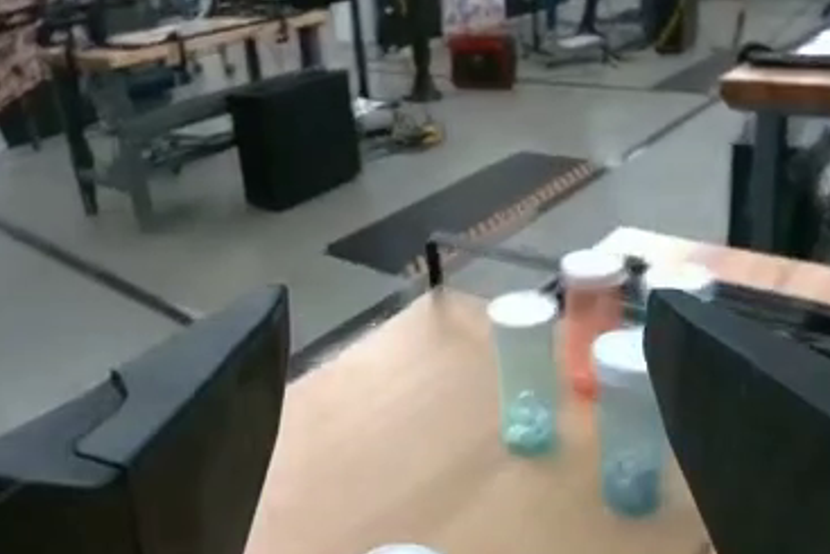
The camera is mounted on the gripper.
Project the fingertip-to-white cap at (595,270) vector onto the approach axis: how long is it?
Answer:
17.8 centimetres.
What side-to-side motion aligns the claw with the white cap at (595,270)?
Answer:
6.4 centimetres right.
